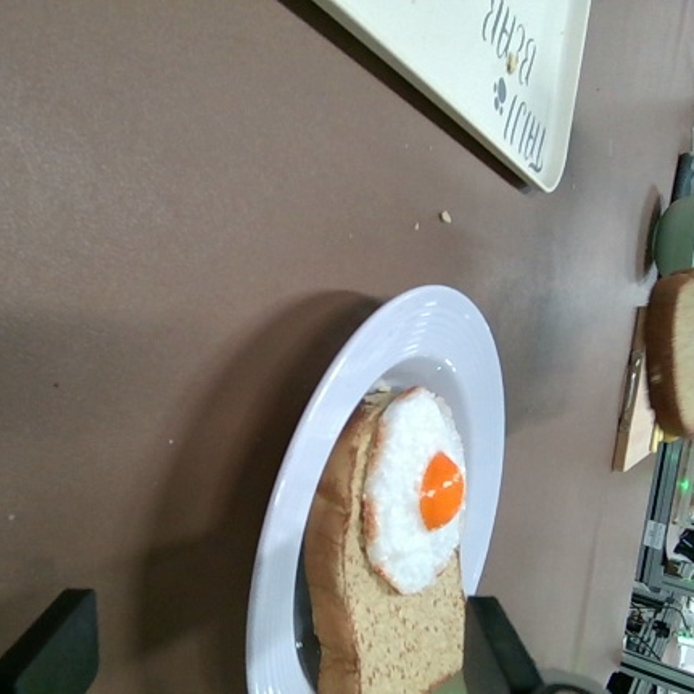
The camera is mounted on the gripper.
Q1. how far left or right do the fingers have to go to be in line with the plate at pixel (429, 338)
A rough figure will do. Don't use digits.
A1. right by two inches

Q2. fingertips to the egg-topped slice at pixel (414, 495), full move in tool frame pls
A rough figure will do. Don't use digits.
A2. right by two inches, up by zero inches and forward by four inches

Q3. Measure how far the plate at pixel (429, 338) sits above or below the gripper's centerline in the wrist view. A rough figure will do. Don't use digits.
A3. up by three inches

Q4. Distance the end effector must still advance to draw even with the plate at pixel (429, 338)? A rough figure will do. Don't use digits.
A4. four inches

